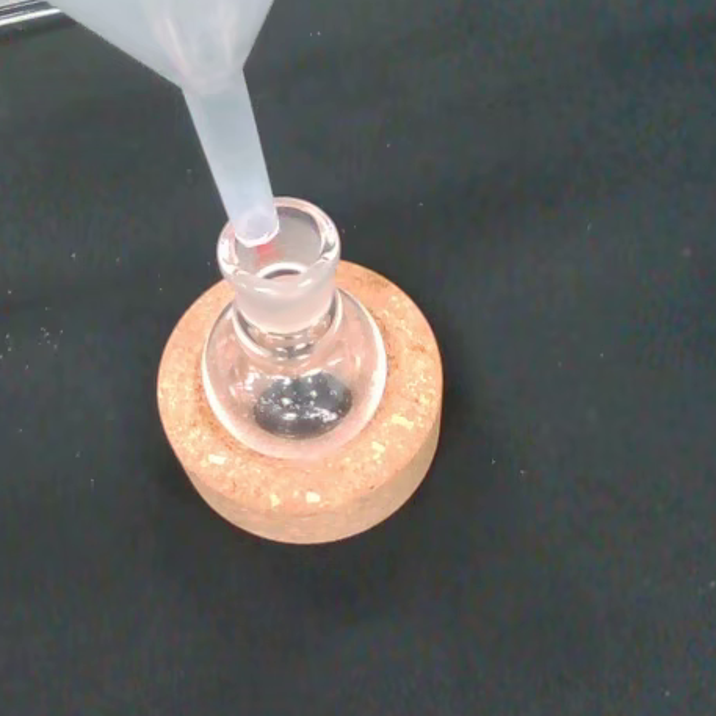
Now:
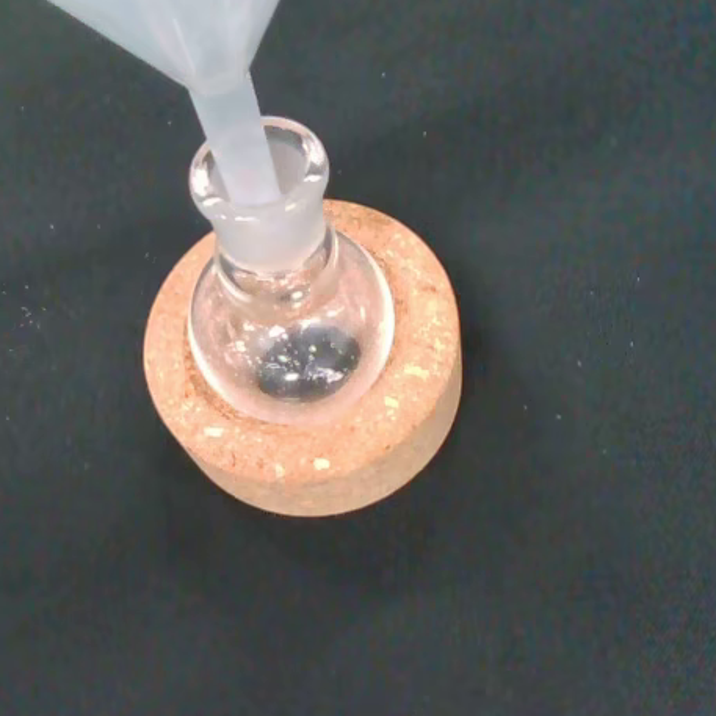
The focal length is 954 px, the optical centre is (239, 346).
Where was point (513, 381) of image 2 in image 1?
[484, 436]
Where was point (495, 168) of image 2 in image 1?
[483, 242]
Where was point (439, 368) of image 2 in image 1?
[422, 421]
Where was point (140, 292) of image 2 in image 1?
[152, 323]
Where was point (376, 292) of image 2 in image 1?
[372, 346]
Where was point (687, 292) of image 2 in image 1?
[643, 370]
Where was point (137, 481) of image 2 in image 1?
[137, 498]
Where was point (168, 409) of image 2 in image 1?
[177, 435]
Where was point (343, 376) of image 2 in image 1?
[337, 418]
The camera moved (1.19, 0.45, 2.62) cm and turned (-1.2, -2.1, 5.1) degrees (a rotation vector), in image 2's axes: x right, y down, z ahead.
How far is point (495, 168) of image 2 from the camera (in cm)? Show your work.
In image 1: (483, 242)
Lens distortion: small
Corrected for the turn = (483, 242) rotated by (1.2, 2.1, -5.1) degrees = (510, 197)
Disparity in y = 197 - 168 = 29 px
Pixels from centre = 197 - 346 = -149 px
Depth = (focal length * move down - pixels from centre * move ahead) / disparity = (954 * 0.45 - (-149) * 2.62) / 29 = (429.3 - (-390.38)) / 29 = 819.68 / 29 = 28.3 cm
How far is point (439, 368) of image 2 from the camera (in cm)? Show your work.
In image 1: (422, 421)
Lens distortion: small
Corrected for the turn = (422, 421) rotated by (1.2, 2.1, -5.1) degrees = (463, 383)
Disparity in x = 463 - 439 = 24 px
Pixels from centre = 463 - 239 = 224 px
Depth = (focal length * move right - pixels from centre * move ahead) / disparity = (954 * 1.19 - 224 * 2.62) / 24 = (1135.26 - 586.88) / 24 = 548.38 / 24 = 22.8 cm
